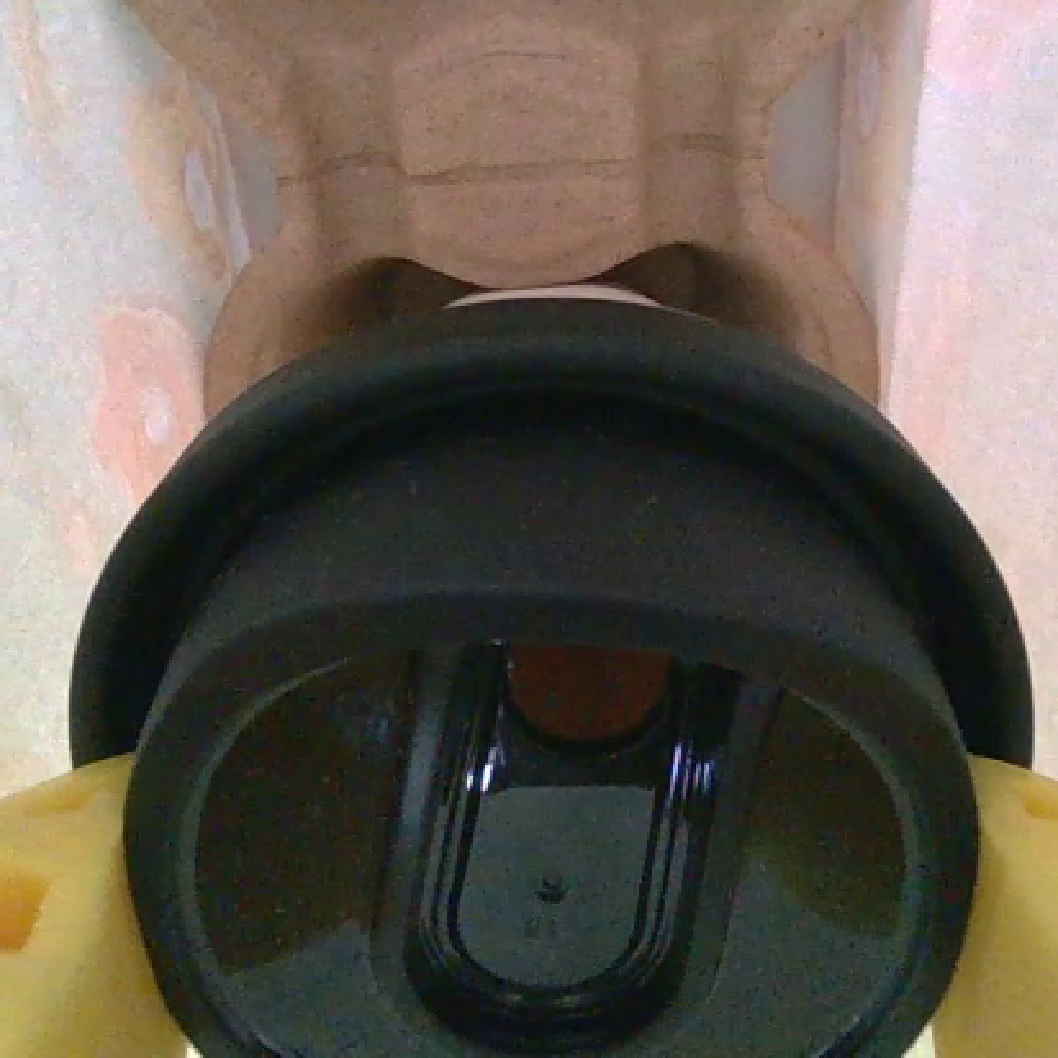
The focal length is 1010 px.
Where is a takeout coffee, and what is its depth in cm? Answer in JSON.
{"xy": [550, 699], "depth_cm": 7.6}
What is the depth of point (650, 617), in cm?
6.3
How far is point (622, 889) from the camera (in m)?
0.080
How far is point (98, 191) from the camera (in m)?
0.156
